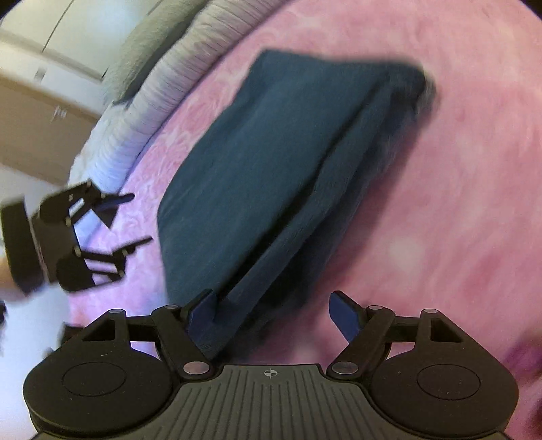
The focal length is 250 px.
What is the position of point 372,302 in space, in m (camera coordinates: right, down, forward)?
(0.077, 0.047, 0.173)

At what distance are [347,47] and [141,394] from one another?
368 millimetres

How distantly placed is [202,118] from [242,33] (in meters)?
0.214

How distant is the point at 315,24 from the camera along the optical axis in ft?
0.959

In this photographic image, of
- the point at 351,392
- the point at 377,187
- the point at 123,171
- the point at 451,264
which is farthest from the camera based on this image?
the point at 123,171

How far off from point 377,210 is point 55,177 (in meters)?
2.282

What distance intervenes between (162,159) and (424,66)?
48.2 centimetres

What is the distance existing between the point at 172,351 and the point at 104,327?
0.032 metres

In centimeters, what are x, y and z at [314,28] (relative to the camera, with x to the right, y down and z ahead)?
(7.3, -32.6, 29.2)

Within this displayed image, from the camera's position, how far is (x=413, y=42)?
17.9 cm

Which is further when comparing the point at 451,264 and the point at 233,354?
the point at 233,354

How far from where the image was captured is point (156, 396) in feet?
0.147

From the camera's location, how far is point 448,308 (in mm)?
135

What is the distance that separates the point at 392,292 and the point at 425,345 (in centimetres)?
11.2

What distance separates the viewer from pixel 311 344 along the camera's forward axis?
0.645 ft

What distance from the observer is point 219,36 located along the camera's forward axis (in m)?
0.389

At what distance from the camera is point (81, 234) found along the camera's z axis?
68.4cm

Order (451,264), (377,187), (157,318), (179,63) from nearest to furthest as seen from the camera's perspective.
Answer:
(157,318)
(451,264)
(377,187)
(179,63)

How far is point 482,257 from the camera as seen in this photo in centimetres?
12.5

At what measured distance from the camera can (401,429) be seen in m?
0.036

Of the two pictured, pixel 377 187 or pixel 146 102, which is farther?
pixel 146 102

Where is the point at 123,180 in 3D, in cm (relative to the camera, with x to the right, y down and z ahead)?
(-38.5, -15.6, 59.7)
